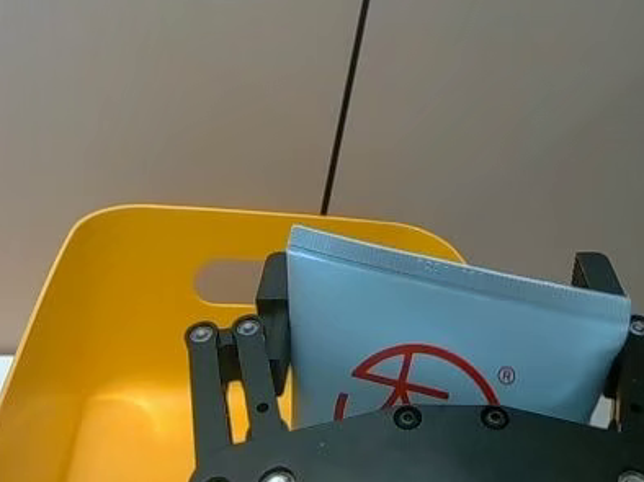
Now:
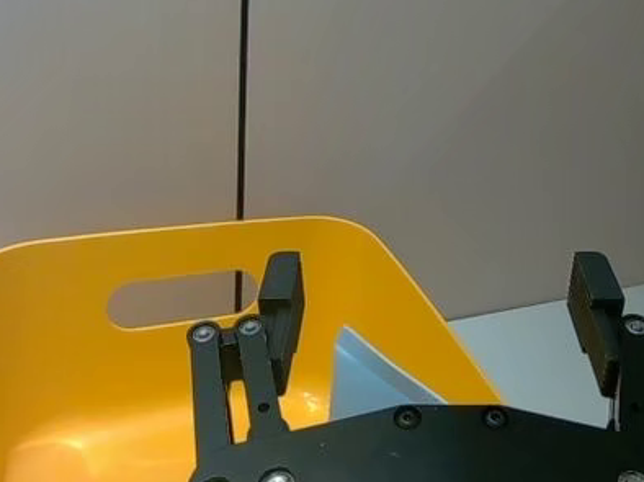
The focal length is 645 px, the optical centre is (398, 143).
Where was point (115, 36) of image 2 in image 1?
[244, 27]
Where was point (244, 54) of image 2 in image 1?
[356, 60]
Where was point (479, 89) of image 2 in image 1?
[570, 125]
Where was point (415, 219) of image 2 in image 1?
[488, 244]
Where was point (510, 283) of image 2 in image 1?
hidden
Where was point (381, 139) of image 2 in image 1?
[469, 161]
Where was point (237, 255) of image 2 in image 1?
hidden
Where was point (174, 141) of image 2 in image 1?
[278, 133]
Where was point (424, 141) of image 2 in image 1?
[509, 168]
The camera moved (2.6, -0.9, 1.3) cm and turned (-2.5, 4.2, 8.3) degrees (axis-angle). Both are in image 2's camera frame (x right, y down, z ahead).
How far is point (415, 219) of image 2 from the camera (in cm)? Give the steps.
Match in image 1: (488, 244)
Lens distortion: small
Corrected for the turn = (488, 244) rotated by (2.5, -4.2, -8.3) degrees = (451, 204)
Parallax in x = 451 - 415 = 36 px
Pixels from centre = 451 - 398 = 53 px
Depth = (focal length * move right - pixels from centre * move ahead) / parallax = (645 * 2.6 - 53 * 1.3) / 36 = (1677 - 68.9) / 36 = 1608.1 / 36 = 44.7 cm
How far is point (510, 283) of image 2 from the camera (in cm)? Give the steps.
Match in image 1: hidden, so can't triangulate
Depth ~ 50.0 cm
